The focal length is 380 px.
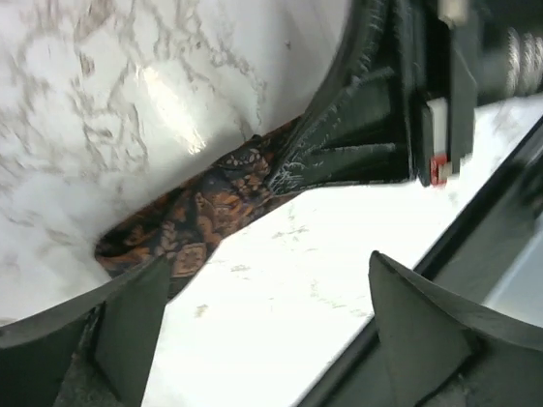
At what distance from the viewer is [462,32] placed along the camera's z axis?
0.142 metres

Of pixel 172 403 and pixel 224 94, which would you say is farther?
pixel 172 403

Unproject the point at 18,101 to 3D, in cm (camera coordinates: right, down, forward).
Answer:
(-10.7, -4.4, 16.1)

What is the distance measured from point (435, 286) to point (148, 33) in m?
0.167

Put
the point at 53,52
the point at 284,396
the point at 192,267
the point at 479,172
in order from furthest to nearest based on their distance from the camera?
1. the point at 479,172
2. the point at 284,396
3. the point at 192,267
4. the point at 53,52

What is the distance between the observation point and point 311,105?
0.680 feet

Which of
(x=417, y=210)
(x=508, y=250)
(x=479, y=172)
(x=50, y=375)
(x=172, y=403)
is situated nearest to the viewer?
(x=50, y=375)

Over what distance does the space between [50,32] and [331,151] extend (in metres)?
0.140

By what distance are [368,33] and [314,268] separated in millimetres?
174

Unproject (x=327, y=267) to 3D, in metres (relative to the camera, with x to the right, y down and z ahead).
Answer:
(0.043, 0.049, 0.291)

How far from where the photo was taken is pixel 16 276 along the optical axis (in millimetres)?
175

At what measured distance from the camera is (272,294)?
0.875 feet

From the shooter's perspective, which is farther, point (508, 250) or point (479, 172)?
point (508, 250)

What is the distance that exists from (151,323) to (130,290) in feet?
0.076

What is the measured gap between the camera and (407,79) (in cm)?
16.4

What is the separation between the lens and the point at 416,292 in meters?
0.102

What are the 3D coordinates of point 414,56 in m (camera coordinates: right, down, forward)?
(0.059, -0.061, 0.158)

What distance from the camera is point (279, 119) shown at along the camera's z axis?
0.772ft

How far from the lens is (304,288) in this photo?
0.283 metres

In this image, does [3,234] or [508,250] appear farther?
[508,250]

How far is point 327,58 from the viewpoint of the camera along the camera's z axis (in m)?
0.245

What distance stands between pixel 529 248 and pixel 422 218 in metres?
0.250

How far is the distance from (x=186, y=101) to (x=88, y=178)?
0.063 m
